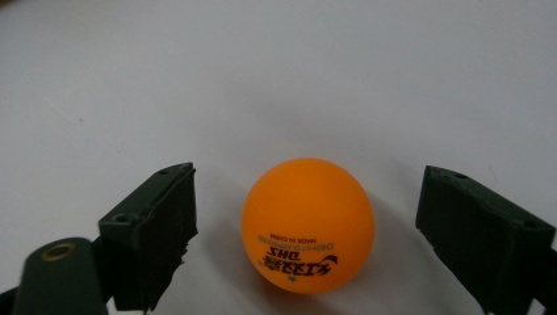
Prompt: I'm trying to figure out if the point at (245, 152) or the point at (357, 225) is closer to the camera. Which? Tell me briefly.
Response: The point at (357, 225), I think.

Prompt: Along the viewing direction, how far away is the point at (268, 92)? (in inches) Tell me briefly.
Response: 5.7 inches or so.

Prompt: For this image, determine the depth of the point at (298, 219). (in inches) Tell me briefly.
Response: I'd estimate 2.9 inches.

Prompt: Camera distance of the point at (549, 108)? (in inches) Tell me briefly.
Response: The point at (549, 108) sits about 5.2 inches away.

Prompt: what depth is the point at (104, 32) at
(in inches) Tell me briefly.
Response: I'd estimate 7.0 inches.

